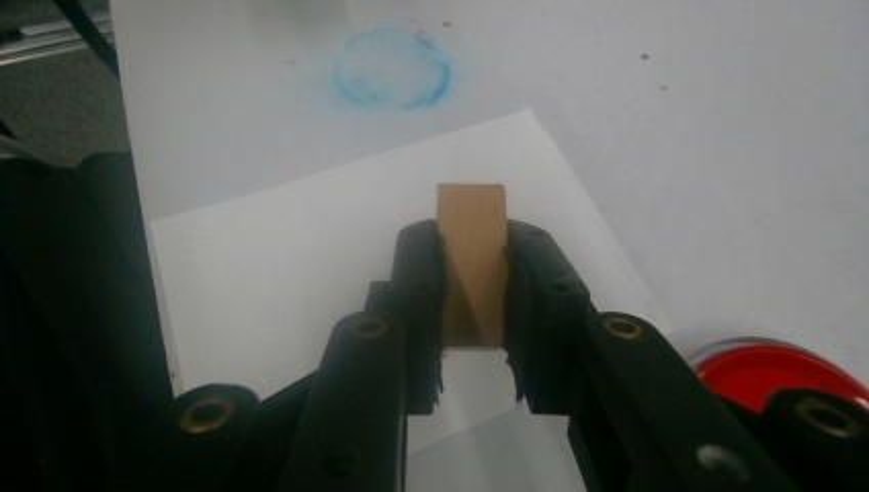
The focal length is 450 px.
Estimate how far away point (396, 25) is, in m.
0.197
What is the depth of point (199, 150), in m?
0.167
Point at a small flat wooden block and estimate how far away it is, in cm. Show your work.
Pixel: (472, 255)
Edge pixels: (472, 185), (472, 345)
Apparent size = 345 - 185 = 160 px
Actual size ≈ 3.7 cm
Distance = focal length * actual size / apparent size = 450 * 3.7 / 160 = 10.4 cm
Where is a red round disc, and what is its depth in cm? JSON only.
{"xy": [773, 370], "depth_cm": 13.4}
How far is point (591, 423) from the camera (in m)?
0.070
